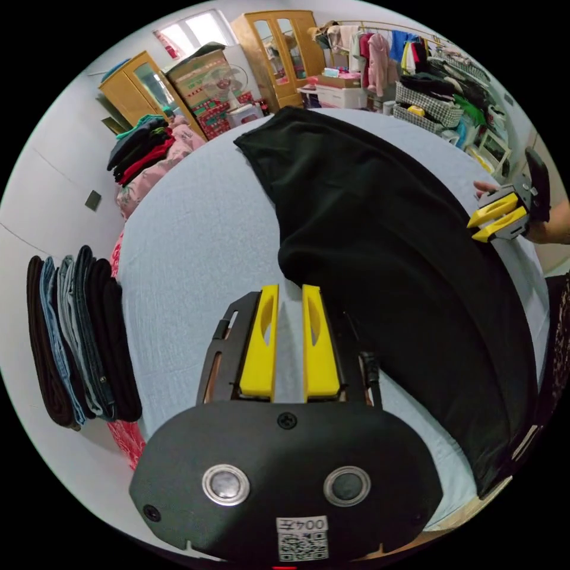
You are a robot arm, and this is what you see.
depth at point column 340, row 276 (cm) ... 16.7
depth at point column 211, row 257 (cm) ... 22.1
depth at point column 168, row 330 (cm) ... 21.1
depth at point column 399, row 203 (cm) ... 17.3
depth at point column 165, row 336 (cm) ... 20.9
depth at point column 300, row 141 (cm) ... 23.1
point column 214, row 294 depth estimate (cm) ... 20.6
